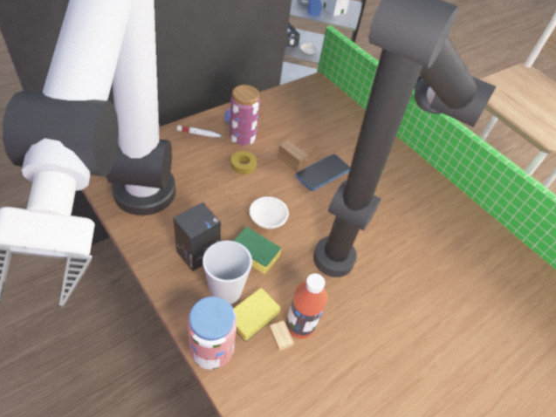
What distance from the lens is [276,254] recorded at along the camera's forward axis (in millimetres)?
975

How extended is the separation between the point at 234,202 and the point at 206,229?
0.716 feet

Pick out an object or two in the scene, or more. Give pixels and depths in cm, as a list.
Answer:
- box (195, 234): 87.3 cm
- sponge (255, 314): 88.3 cm
- block (281, 335): 87.7 cm
- jar (243, 114): 113.4 cm

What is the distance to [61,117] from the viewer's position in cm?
60.3

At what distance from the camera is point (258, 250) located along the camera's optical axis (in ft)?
3.199

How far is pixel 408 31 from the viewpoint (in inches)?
19.73

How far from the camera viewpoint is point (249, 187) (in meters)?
1.128

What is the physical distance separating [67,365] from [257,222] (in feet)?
2.800

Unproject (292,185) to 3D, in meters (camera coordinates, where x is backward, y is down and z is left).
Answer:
(-1.150, -0.058, -0.037)

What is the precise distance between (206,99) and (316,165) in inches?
22.10

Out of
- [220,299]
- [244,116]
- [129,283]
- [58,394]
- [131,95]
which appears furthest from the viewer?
[129,283]

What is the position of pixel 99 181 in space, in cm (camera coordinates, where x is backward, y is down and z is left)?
(-108.7, -6.5, 42.6)

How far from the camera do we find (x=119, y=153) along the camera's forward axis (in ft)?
3.101

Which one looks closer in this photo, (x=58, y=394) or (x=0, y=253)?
(x=0, y=253)

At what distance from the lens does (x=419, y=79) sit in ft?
3.041

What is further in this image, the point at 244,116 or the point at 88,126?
the point at 244,116

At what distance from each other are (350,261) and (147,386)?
0.835 meters

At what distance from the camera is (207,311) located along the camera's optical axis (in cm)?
75.9
